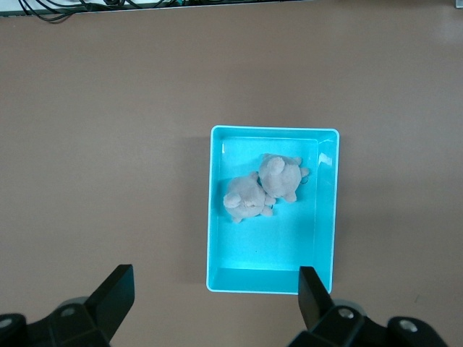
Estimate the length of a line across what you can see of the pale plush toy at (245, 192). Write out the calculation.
True span ≈ 8.2 cm
Opposite edges: (241, 177), (253, 215)
Span in the image = √((253 − 241)² + (215 − 177)²) = 40 px
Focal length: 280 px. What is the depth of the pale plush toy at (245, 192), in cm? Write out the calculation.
Distance = focal length × true span / span in the image = 280 × 8.2 / 40 = 57.4 cm
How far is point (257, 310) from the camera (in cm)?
64.4
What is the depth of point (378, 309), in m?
0.640
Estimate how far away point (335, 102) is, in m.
0.625
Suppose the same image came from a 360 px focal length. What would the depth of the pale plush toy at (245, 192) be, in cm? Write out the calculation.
Distance = focal length × true span / span in the image = 360 × 8.2 / 40 = 73.8 cm
